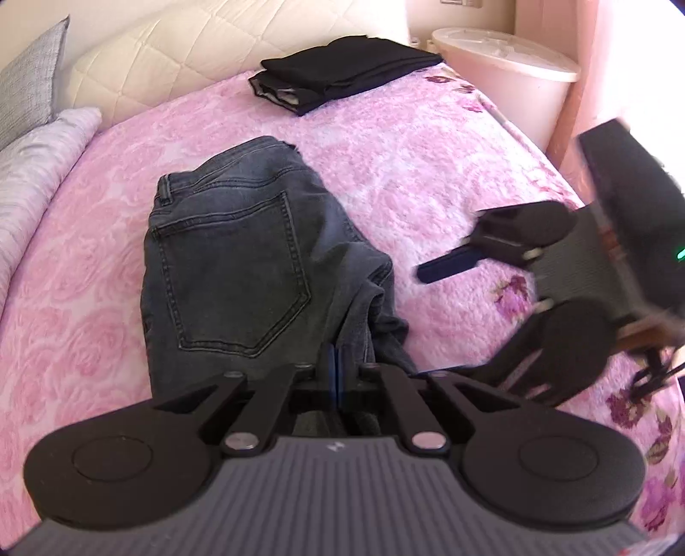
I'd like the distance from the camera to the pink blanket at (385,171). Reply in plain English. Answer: The pink blanket at (385,171) is at a depth of 38.5 cm.
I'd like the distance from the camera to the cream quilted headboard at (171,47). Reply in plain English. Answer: The cream quilted headboard at (171,47) is at a depth of 60.9 cm.
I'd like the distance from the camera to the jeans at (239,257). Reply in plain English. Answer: The jeans at (239,257) is at a depth of 29.3 cm.
